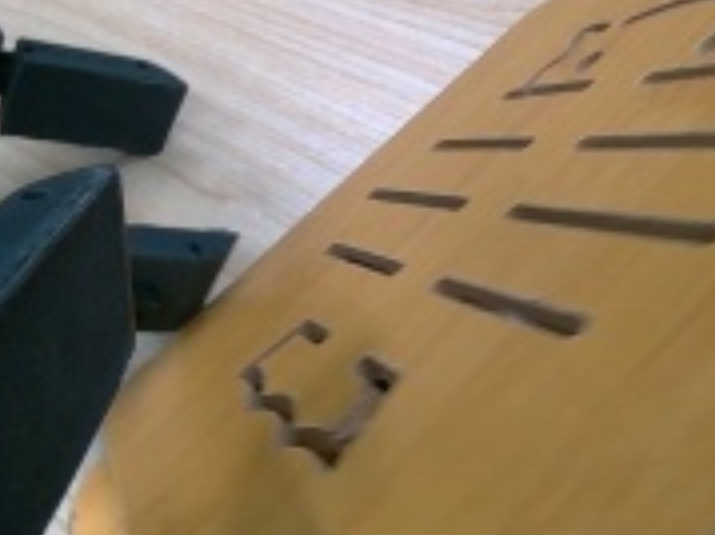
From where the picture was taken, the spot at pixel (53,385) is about 3.0 inches away.
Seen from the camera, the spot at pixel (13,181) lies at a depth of 8.9 inches.
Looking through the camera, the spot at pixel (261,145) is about 8.5 inches away.
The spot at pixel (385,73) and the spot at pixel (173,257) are 3.3 inches apart.
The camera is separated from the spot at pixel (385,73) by 8.7 inches.
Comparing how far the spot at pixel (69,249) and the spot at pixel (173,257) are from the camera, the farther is the spot at pixel (173,257).
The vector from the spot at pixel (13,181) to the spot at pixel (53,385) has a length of 6.5 inches.
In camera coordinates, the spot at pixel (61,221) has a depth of 3.1 inches.
